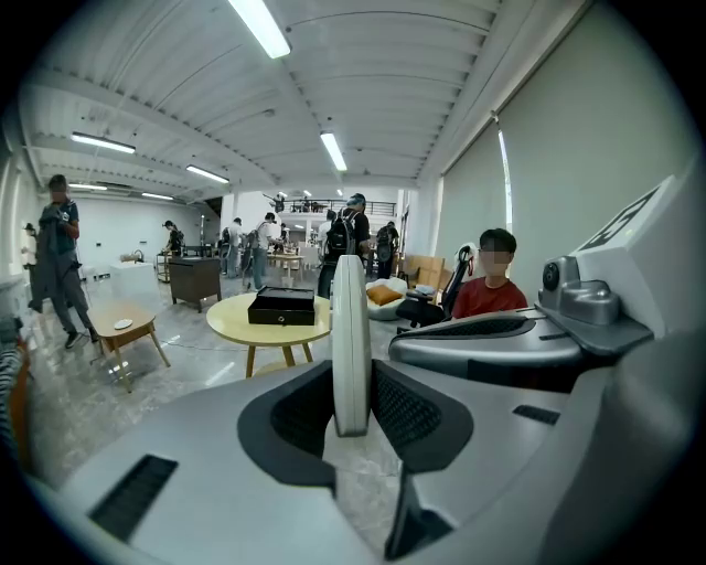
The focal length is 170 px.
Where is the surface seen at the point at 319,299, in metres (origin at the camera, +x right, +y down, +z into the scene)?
(-0.188, 0.102, 0.982)

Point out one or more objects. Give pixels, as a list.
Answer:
- remote (350,343)

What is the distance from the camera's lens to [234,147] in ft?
7.790

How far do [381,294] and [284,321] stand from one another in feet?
7.337

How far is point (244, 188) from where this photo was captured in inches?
162.00

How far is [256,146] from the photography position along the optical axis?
8.160 feet

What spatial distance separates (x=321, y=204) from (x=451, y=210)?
432.5 cm

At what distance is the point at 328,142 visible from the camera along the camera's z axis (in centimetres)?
209.6

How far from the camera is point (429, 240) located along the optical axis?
3151 millimetres

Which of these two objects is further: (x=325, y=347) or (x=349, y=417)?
(x=325, y=347)

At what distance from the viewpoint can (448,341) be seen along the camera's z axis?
8.5cm

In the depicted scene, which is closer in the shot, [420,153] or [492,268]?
[492,268]

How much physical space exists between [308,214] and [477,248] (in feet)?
17.120

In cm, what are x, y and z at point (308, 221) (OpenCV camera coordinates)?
(-146.0, -210.7, 545.3)

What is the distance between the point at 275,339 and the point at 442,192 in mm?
3685

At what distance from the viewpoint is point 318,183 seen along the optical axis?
4182mm

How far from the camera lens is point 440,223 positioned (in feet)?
9.620

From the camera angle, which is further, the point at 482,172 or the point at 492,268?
the point at 482,172
